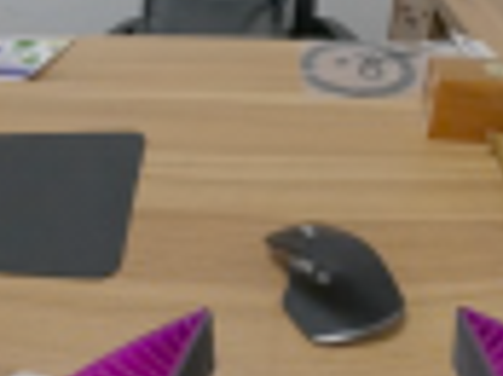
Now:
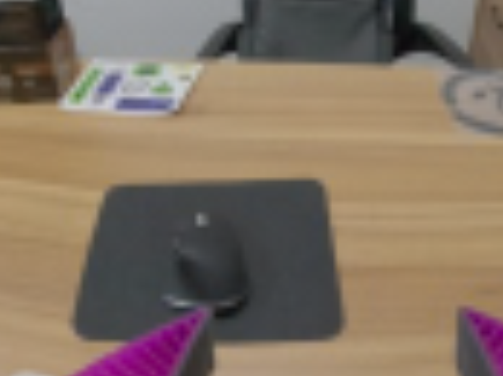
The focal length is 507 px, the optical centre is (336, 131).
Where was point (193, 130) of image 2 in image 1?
[46, 91]
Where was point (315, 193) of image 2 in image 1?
[136, 144]
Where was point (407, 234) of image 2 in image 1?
[219, 183]
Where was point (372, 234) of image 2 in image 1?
[180, 181]
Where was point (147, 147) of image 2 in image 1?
[0, 106]
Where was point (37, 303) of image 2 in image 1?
out of view
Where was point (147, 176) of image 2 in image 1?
out of view
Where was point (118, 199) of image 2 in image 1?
out of view
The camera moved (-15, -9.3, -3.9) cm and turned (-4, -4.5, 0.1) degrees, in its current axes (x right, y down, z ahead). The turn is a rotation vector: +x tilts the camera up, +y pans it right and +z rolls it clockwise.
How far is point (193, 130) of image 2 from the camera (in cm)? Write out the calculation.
In image 1: (46, 91)
Lens distortion: too large to triangulate
Depth by eye ≈ 65.4 cm
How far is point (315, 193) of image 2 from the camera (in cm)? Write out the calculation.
In image 1: (136, 144)
Lens distortion: too large to triangulate
Depth by eye ≈ 56.7 cm
